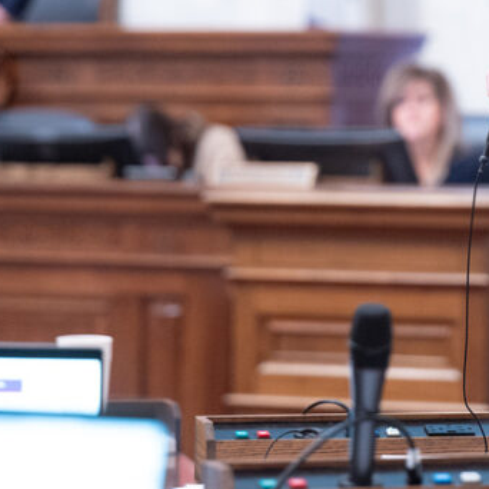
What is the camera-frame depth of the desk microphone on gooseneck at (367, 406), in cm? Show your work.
Edges: (374, 303), (359, 485)
Real size parallel to the image plane ≈ 17.2 cm
Apparent size = √((374 − 359)² + (485 − 303)²) = 183 px
Focal length ≈ 3610 px
Depth = focal length × real size / apparent size = 3610 × 17.2 / 183 = 339.3 cm
